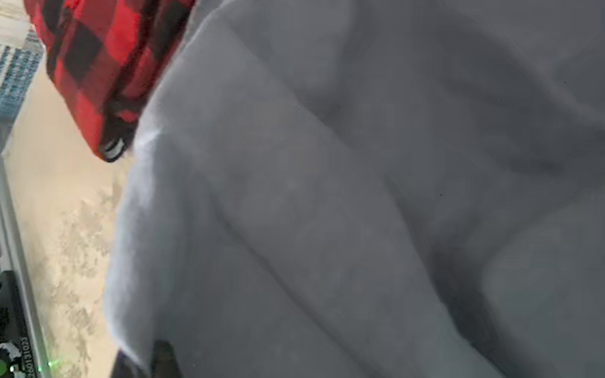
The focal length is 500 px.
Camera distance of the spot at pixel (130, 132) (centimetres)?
34.7
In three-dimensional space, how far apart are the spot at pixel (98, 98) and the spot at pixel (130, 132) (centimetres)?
3.5
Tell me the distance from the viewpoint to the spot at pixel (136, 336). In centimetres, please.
9.4
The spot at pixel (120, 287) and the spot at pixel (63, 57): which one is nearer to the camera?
spot at pixel (120, 287)
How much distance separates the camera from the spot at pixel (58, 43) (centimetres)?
36.1
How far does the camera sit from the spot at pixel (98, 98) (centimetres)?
32.3
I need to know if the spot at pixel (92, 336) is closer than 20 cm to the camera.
No.
